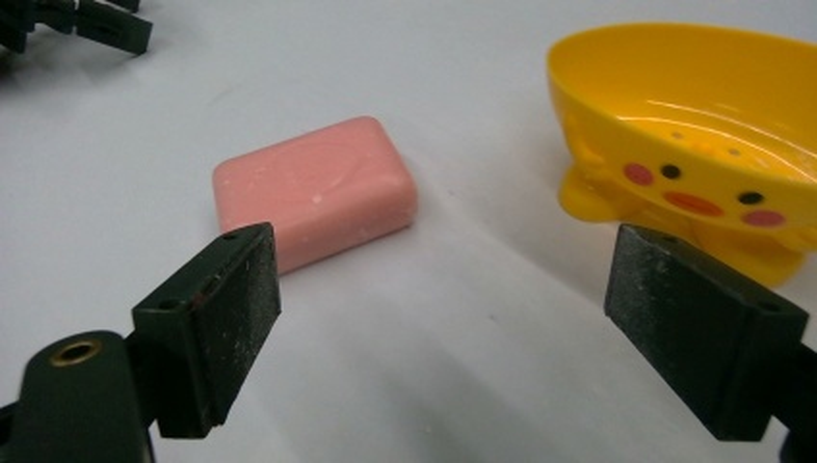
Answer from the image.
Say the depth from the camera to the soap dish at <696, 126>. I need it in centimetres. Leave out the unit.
16.6
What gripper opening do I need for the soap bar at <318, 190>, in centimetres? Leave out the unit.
7.5
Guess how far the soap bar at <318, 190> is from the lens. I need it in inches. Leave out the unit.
6.4
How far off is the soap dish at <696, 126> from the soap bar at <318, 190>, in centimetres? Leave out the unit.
15.2
